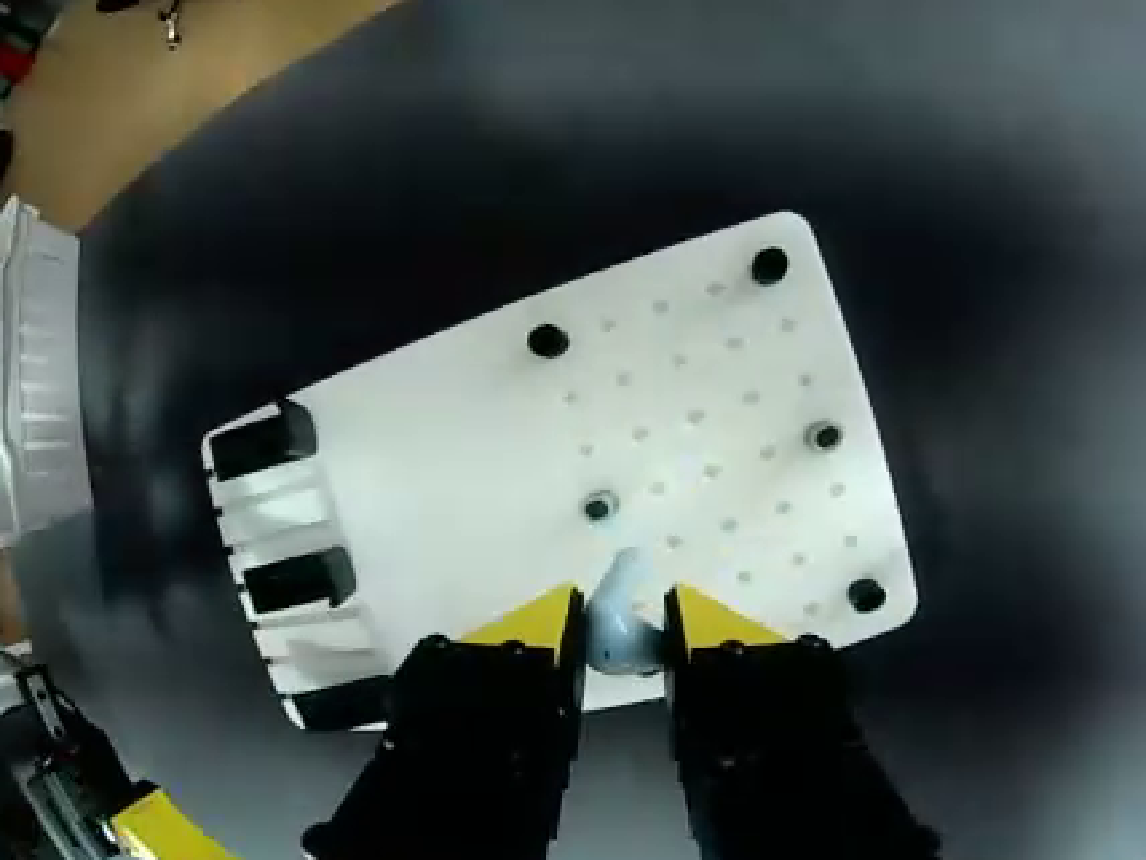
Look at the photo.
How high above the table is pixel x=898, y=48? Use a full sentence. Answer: Pixel x=898, y=48 is 0.0 centimeters above the table.
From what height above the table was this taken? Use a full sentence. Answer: The camera is 20.2 centimeters above the table.
